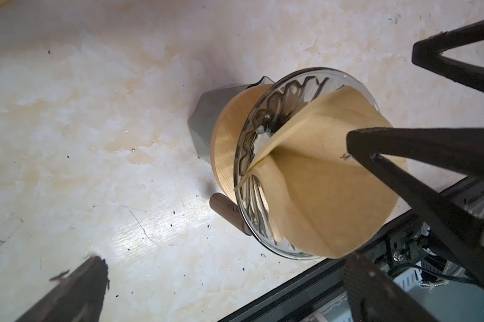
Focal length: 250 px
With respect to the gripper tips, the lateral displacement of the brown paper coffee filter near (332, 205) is seventy-three millimetres right.
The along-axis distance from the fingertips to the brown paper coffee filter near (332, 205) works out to sixty-six millimetres.
